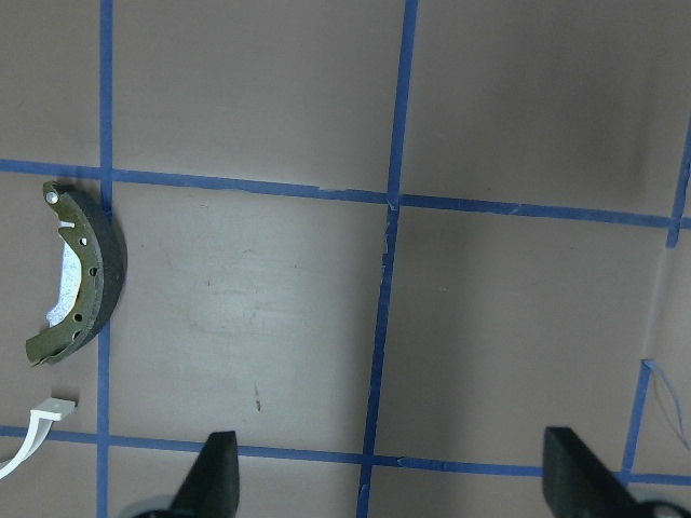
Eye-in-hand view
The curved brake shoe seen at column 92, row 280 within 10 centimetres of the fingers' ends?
no

